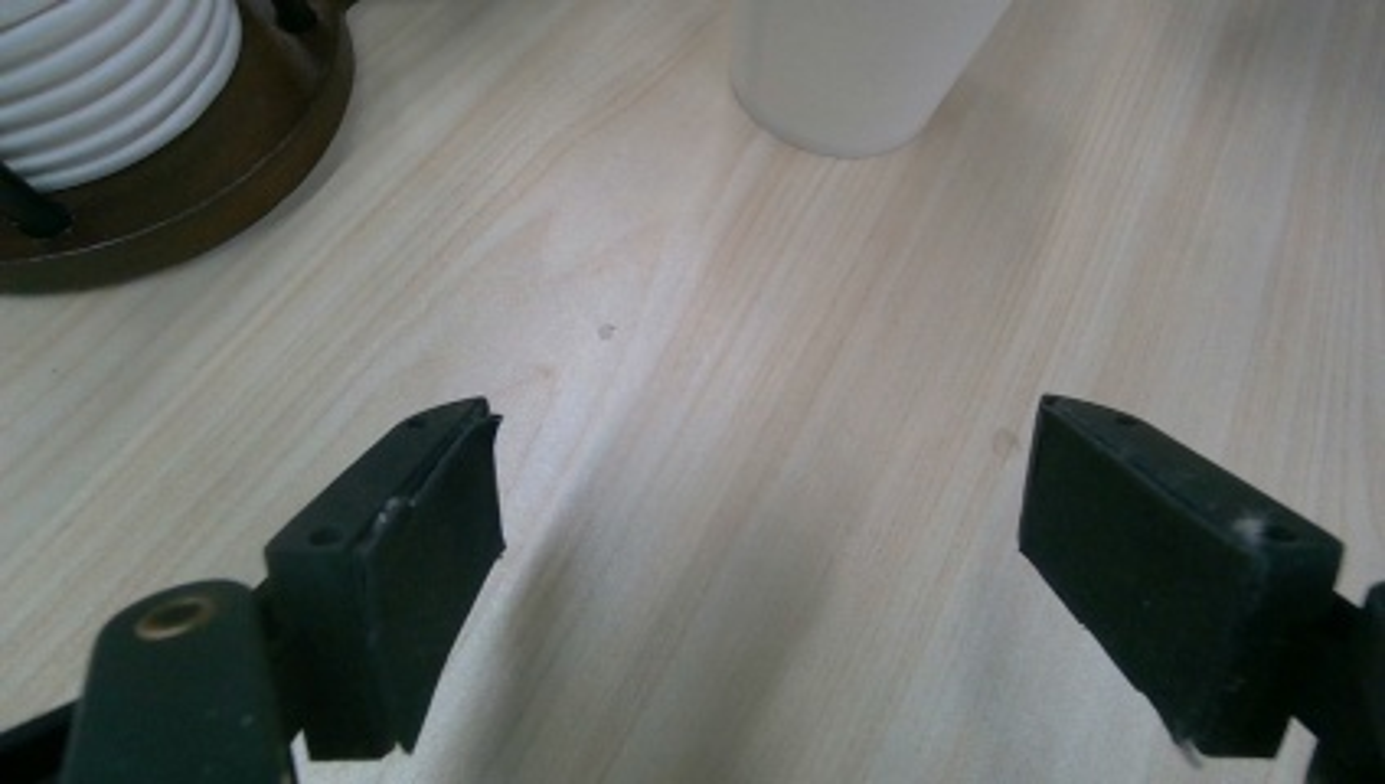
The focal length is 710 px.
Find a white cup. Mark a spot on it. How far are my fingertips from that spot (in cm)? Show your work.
Where the fingertips would meet: pixel (753, 439), depth ≈ 11.4 cm
White cup: pixel (847, 66), depth ≈ 14.8 cm
Forward = object depth − fingertip depth = 14.8 − 11.4 = 3.4 cm
Right of the fingertips ≈ 2.3 cm
Down from the fingertips ≈ -7.6 cm
Distance = √(forward² + right² + down²) = √(3.4² + 2.3² + (-7.6)²) = 8.6 cm
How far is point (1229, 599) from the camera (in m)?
0.06
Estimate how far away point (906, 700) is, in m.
0.12
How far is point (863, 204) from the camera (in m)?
0.17
